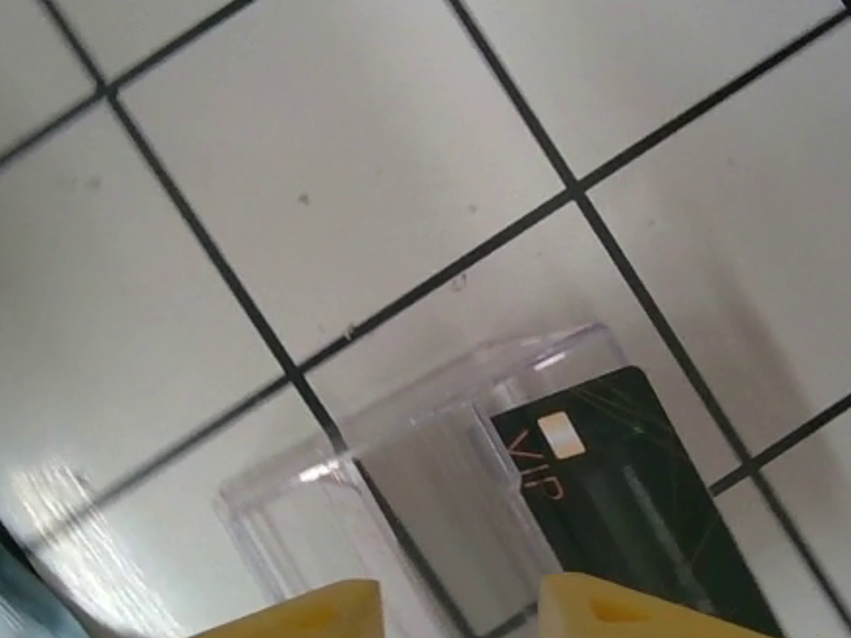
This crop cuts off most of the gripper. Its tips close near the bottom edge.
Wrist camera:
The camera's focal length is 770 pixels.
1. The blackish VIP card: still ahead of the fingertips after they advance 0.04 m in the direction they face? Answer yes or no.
yes
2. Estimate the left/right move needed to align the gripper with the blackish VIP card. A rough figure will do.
right 0.04 m
